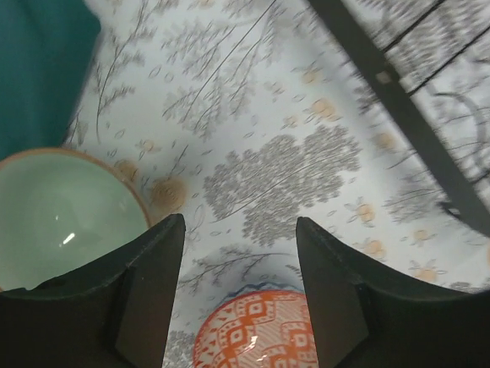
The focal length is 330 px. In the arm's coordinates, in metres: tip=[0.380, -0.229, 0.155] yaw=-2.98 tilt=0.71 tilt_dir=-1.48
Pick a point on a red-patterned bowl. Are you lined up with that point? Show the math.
Red-patterned bowl: pixel (255, 339)
Spot straight below the gripper: (231, 179)
Gap right in the image ~ 0.021 m
Gap up in the image ~ -0.144 m
Image right, in the arm's axes = (cos(yaw), sin(yaw)) = (cos(-2.98), sin(-2.98)) = (-0.987, -0.161)
Image up, in the arm's axes = (-sin(yaw), cos(yaw)) = (0.161, -0.987)
Move = gap right * image right + gap up * image up = 0.021 * (-0.987, -0.161) + (-0.144) * (0.161, -0.987) = (-0.044, 0.139) m
Goal = tip + move = (0.380, -0.229) + (-0.044, 0.139) = (0.336, -0.090) m
Distance to move = sqrt((-0.044)**2 + 0.139**2) = 0.146 m
Lined up (within 0.02 m)? 0.146 >= 0.02, so no
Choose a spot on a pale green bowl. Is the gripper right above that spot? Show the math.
Pale green bowl: pixel (57, 209)
Spot straight below the gripper: (231, 179)
Gap right in the image ~ -0.129 m
Gap up in the image ~ -0.017 m
Image right, in the arm's axes = (cos(yaw), sin(yaw)) = (cos(-2.98), sin(-2.98)) = (-0.987, -0.161)
Image up, in the arm's axes = (-sin(yaw), cos(yaw)) = (0.161, -0.987)
Move = gap right * image right + gap up * image up = -0.129 * (-0.987, -0.161) + (-0.017) * (0.161, -0.987) = (0.125, 0.038) m
Goal = tip + move = (0.380, -0.229) + (0.125, 0.038) = (0.505, -0.191) m
Distance to move = sqrt(0.125**2 + 0.038**2) = 0.131 m
Lined up (within 0.02 m)? 0.131 >= 0.02, so no
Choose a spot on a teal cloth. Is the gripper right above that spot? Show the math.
Teal cloth: pixel (38, 27)
Spot straight below the gripper: (231, 179)
Gap right in the image ~ -0.119 m
Gap up in the image ~ 0.102 m
Image right, in the arm's axes = (cos(yaw), sin(yaw)) = (cos(-2.98), sin(-2.98)) = (-0.987, -0.161)
Image up, in the arm's axes = (-sin(yaw), cos(yaw)) = (0.161, -0.987)
Move = gap right * image right + gap up * image up = -0.119 * (-0.987, -0.161) + 0.102 * (0.161, -0.987) = (0.134, -0.082) m
Goal = tip + move = (0.380, -0.229) + (0.134, -0.082) = (0.514, -0.311) m
Distance to move = sqrt(0.134**2 + (-0.082)**2) = 0.157 m
Lined up (within 0.02 m)? 0.157 >= 0.02, so no
